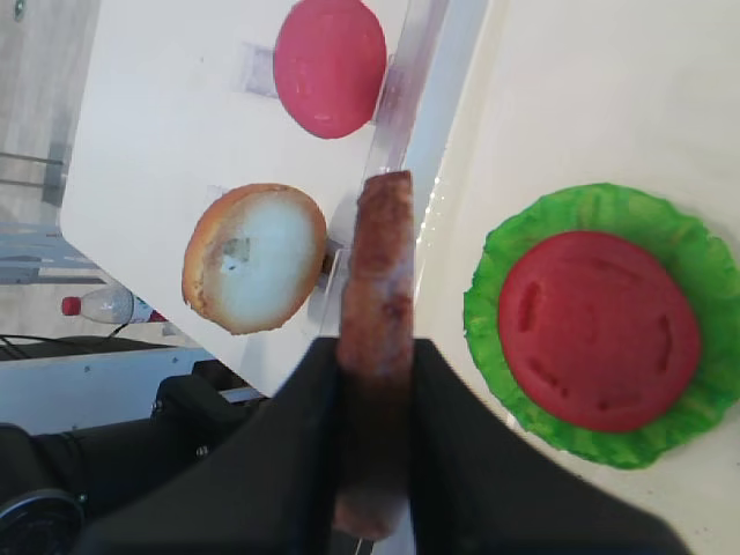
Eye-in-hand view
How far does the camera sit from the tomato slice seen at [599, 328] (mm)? about 240 mm
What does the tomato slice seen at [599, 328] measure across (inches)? about 3.1 in
